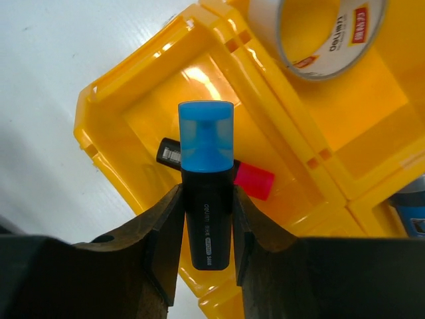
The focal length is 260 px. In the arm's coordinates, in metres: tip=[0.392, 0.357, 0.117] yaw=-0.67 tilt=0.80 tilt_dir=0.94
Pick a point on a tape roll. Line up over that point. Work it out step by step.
Tape roll: at (329, 40)
Going straight down, the gripper lands at: (207, 191)
Offset right in the picture ≈ 0.096 m
Offset up in the picture ≈ 0.113 m
Picture right, in the arm's axes = (cos(yaw), sin(yaw)) = (cos(-0.67), sin(-0.67)) = (0.784, -0.621)
Picture up, in the arm's axes = (-sin(yaw), cos(yaw)) = (0.621, 0.784)
Move = offset right × picture right + offset up × picture up = 0.096 × (0.784, -0.621) + 0.113 × (0.621, 0.784) = (0.145, 0.029) m
Goal = tip + move = (0.392, 0.357) + (0.145, 0.029) = (0.537, 0.386) m
Distance to move = √(0.145² + 0.029²) = 0.148 m
Already lined up (within 0.02 m)? 0.148 ≥ 0.02, so no
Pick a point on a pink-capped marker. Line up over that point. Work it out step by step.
Pink-capped marker: at (253, 181)
Going straight down, the gripper lands at: (207, 191)
Offset right in the picture ≈ 0.033 m
Offset up in the picture ≈ -0.007 m (as if seen from straight overhead; perspective puts the point's pixel above the landing spot)
Picture right, in the arm's axes = (cos(yaw), sin(yaw)) = (cos(-0.67), sin(-0.67)) = (0.784, -0.621)
Picture up, in the arm's axes = (-sin(yaw), cos(yaw)) = (0.621, 0.784)
Move = offset right × picture right + offset up × picture up = 0.033 × (0.784, -0.621) + (-0.007) × (0.621, 0.784) = (0.022, -0.026) m
Goal = tip + move = (0.392, 0.357) + (0.022, -0.026) = (0.414, 0.331) m
Distance to move = √(0.022² + (-0.026)²) = 0.034 m
Already lined up (within 0.02 m)? 0.034 ≥ 0.02, so no
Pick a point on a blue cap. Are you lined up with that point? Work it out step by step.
Blue cap: at (206, 136)
Going straight down, the gripper lands at: (207, 191)
Offset right in the picture ≈ 0.001 m
Offset up in the picture ≈ 0.030 m
Picture right, in the arm's axes = (cos(yaw), sin(yaw)) = (cos(-0.67), sin(-0.67)) = (0.784, -0.621)
Picture up, in the arm's axes = (-sin(yaw), cos(yaw)) = (0.621, 0.784)
Move = offset right × picture right + offset up × picture up = 0.001 × (0.784, -0.621) + 0.030 × (0.621, 0.784) = (0.019, 0.023) m
Goal = tip + move = (0.392, 0.357) + (0.019, 0.023) = (0.411, 0.380) m
Distance to move = √(0.019² + 0.023²) = 0.030 m
Lined up (within 0.02 m)? 0.030 ≥ 0.02, so no
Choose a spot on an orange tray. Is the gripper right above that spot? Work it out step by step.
Orange tray: at (93, 133)
Going straight down, the gripper lands at: (207, 191)
Offset right in the picture ≈ -0.078 m
Offset up in the picture ≈ 0.033 m
Picture right, in the arm's axes = (cos(yaw), sin(yaw)) = (cos(-0.67), sin(-0.67)) = (0.784, -0.621)
Picture up, in the arm's axes = (-sin(yaw), cos(yaw)) = (0.621, 0.784)
Move = offset right × picture right + offset up × picture up = -0.078 × (0.784, -0.621) + 0.033 × (0.621, 0.784) = (-0.041, 0.074) m
Goal = tip + move = (0.392, 0.357) + (-0.041, 0.074) = (0.351, 0.431) m
Distance to move = √((-0.041)² + 0.074²) = 0.085 m
Lined up (within 0.02 m)? 0.085 ≥ 0.02, so no
